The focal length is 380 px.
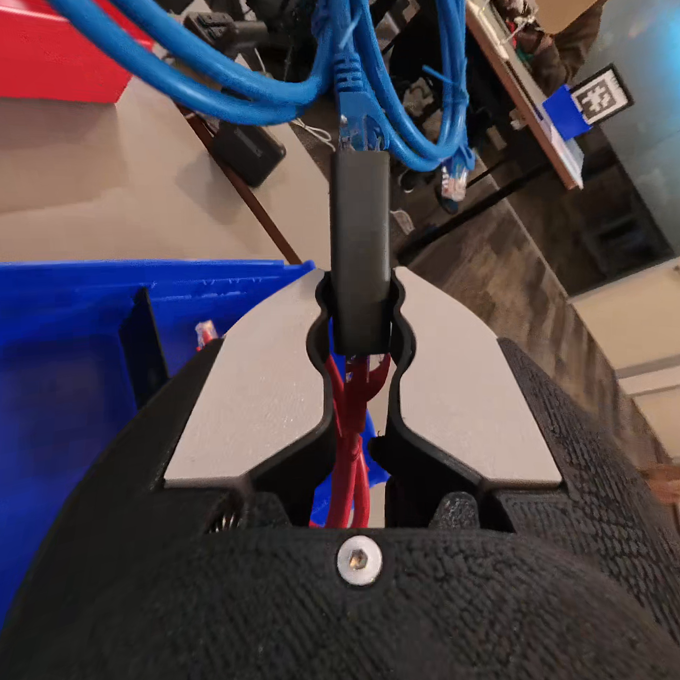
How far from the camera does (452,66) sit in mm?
123

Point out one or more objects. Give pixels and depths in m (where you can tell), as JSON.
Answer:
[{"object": "coiled blue cable", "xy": [380, 49]}, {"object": "red cable", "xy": [353, 422]}, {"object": "small black block", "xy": [359, 250], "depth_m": 0.107}]

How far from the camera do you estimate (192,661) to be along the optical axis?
4.8 cm

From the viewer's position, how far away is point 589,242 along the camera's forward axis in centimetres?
329.9

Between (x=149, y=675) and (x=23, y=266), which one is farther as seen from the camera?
(x=23, y=266)

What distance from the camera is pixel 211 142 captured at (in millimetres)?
446

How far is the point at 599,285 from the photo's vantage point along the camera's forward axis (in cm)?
340.8

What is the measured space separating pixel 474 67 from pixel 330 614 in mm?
1658

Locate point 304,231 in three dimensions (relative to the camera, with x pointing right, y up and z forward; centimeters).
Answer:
(-4.6, 15.8, 51.8)

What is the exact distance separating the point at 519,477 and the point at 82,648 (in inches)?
2.45

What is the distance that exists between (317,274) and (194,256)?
0.324m

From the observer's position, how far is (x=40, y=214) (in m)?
0.323

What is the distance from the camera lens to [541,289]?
3.255 metres

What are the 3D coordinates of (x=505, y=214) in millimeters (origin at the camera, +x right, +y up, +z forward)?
(1562, 1216, 3326)

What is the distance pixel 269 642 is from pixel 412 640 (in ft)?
0.053

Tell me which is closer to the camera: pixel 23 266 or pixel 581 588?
pixel 581 588

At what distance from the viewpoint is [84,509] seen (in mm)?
66
